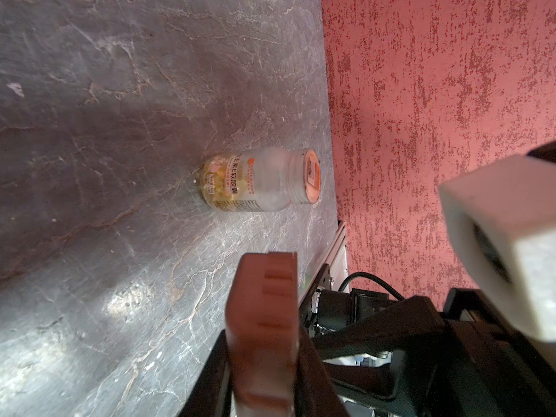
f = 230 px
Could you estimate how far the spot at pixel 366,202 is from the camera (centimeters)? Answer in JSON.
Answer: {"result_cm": 67.3}
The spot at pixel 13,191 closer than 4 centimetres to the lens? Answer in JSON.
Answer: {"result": false}
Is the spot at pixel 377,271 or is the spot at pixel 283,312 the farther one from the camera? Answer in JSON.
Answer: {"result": "spot at pixel 377,271"}
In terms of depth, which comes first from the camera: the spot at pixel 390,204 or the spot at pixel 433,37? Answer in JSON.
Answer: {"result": "spot at pixel 433,37"}
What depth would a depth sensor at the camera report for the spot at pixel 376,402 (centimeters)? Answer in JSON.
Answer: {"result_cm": 13.1}
